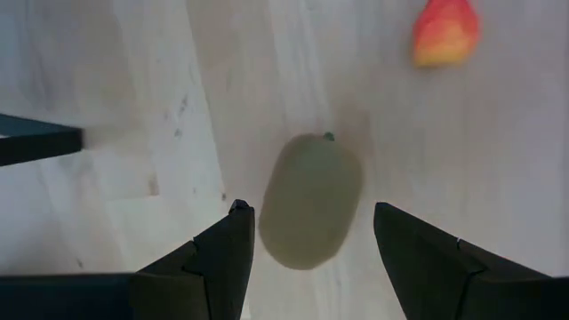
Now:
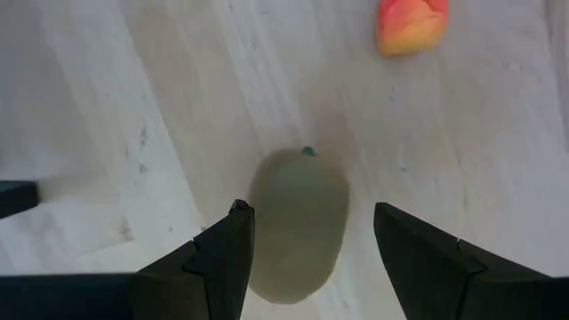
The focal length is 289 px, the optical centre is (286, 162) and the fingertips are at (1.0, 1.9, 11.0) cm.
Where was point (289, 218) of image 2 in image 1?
[306, 196]
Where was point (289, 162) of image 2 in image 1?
[312, 144]
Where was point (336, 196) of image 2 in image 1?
[349, 184]
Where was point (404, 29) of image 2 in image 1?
[438, 46]
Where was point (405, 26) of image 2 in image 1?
[439, 43]
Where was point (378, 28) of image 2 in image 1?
[414, 40]
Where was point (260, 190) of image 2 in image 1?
[283, 168]
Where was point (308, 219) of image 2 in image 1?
[322, 199]
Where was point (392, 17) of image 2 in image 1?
[428, 33]
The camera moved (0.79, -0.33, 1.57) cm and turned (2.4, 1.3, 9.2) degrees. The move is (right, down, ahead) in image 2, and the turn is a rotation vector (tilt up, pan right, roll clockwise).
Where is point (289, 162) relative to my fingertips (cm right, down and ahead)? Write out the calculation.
Match in image 1: (312, 144)
Lens distortion: small
Without the rotation = (312, 144) rotated by (-2.4, -1.3, -9.2) degrees = (303, 153)
Disparity in x = 303 - 289 = 14 px
Pixels from centre = 303 - 286 = 17 px
Depth = (focal length · move right - pixels from centre · move ahead) / disparity = (289 · 0.79 - 17 · 1.57) / 14 = (228.31 - 26.69) / 14 = 201.62 / 14 = 14.4 cm
Right of the camera = (x - centre x) · depth / focal length = (289 - 286) · 14.4 / 289 = 0.1 cm
Down from the camera = (y - centre y) · depth / focal length = (162 - 162) · 14.4 / 289 = 0.0 cm
Offset = (right, down, depth) - fingertips = (0.1, 0.0, 14.4) - (1.0, 1.9, 11.0) = (-0.9, -1.9, 3.4) cm
If I closed now, would that point be between the fingertips? no
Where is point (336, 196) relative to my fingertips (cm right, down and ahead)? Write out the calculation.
Match in image 1: (349, 184)
Lens distortion: small
Without the rotation = (349, 184) rotated by (-2.4, -1.3, -9.2) degrees = (346, 186)
Disparity in x = 346 - 336 = 10 px
Pixels from centre = 346 - 286 = 60 px
Depth = (focal length · move right - pixels from centre · move ahead) / disparity = (289 · 0.79 - 60 · 1.57) / 10 = (228.31 - 94.2) / 10 = 134.11 / 10 = 13.4 cm
Right of the camera = (x - centre x) · depth / focal length = (336 - 286) · 13.4 / 289 = 2.3 cm
Down from the camera = (y - centre y) · depth / focal length = (196 - 162) · 13.4 / 289 = 1.6 cm
Offset = (right, down, depth) - fingertips = (2.3, 1.6, 13.4) - (1.0, 1.9, 11.0) = (1.3, -0.3, 2.4) cm
If I closed now, would that point be between the fingertips? no
